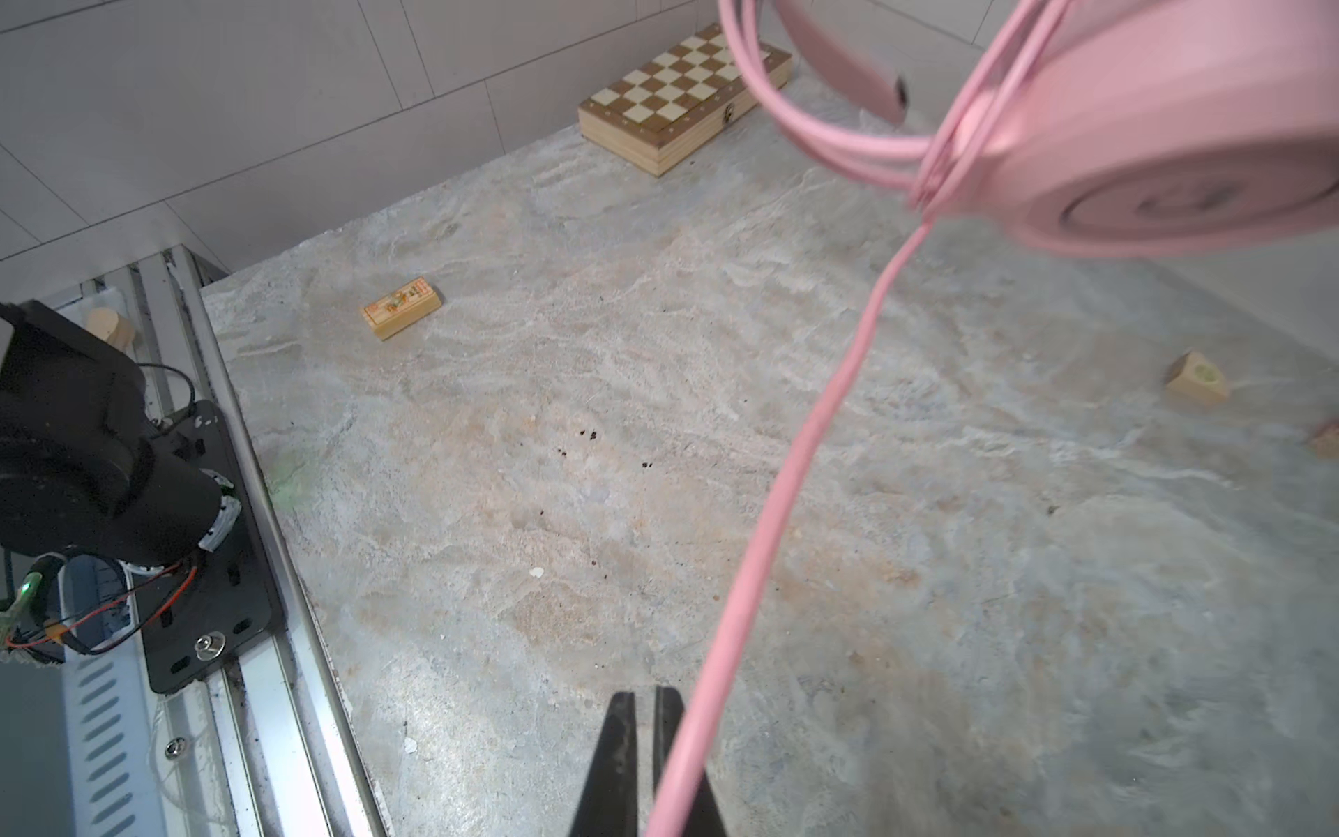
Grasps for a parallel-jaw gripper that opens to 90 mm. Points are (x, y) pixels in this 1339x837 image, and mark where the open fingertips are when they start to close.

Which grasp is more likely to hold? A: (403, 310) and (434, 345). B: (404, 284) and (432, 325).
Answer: B

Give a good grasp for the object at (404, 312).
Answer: [[358, 336], [449, 289]]

